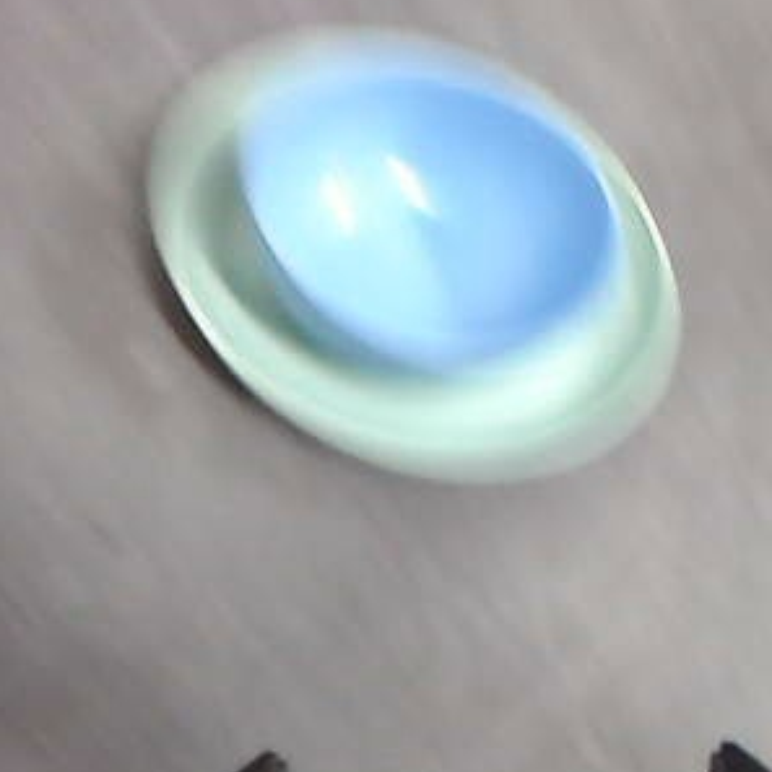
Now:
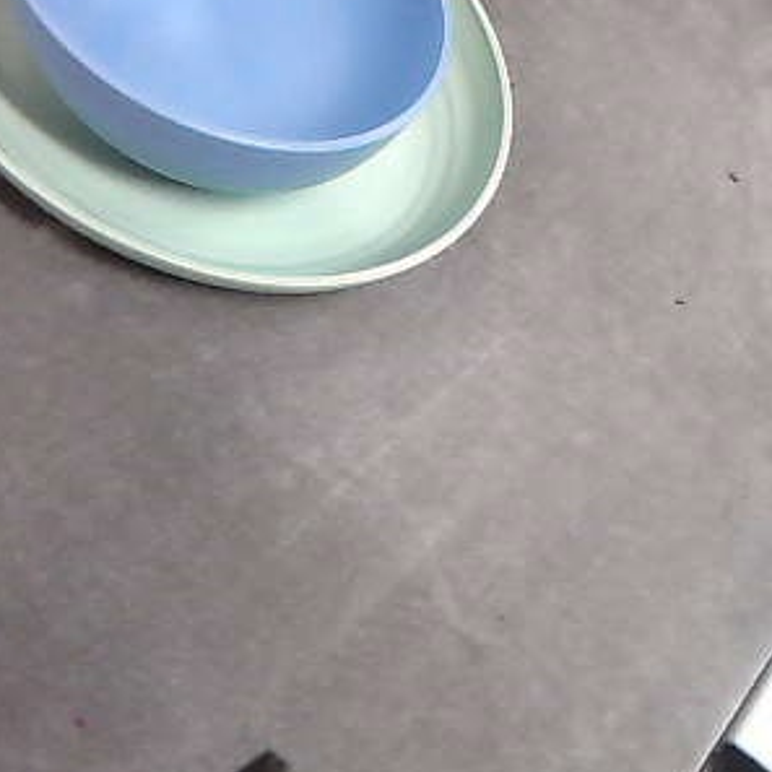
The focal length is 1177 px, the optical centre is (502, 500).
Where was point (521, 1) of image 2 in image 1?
[685, 197]
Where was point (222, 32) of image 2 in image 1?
[419, 238]
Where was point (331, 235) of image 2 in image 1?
[503, 413]
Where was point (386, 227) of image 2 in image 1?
[552, 406]
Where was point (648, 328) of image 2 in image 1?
out of view
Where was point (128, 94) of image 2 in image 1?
[339, 307]
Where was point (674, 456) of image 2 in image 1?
out of view
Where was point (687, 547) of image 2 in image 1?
out of view
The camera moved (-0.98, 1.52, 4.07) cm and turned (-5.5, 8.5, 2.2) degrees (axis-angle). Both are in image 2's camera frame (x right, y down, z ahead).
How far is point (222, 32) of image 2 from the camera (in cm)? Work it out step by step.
In image 1: (419, 238)
Lens distortion: small
Without the rotation = (419, 238) rotated by (5.5, -8.5, -2.2) degrees = (223, 116)
Parallax in y = 116 - 32 = 84 px
Pixels from centre = 116 - 500 = -384 px
Depth = (focal length · move down - pixels from centre · move ahead) / parallax = (1177 · 1.52 - (-384) · 4.07) / 84 = (1789.04 - (-1562.88)) / 84 = 3351.92 / 84 = 39.9 cm
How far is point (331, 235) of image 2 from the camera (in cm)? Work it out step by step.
In image 1: (503, 413)
Lens distortion: small
Without the rotation = (503, 413) rotated by (5.5, -8.5, -2.2) degrees = (320, 300)
Parallax in y = 300 - 235 = 65 px
Pixels from centre = 300 - 500 = -200 px
Depth = (focal length · move down - pixels from centre · move ahead) / parallax = (1177 · 1.52 - (-200) · 4.07) / 65 = (1789.04 - (-814)) / 65 = 2603.04 / 65 = 40.0 cm
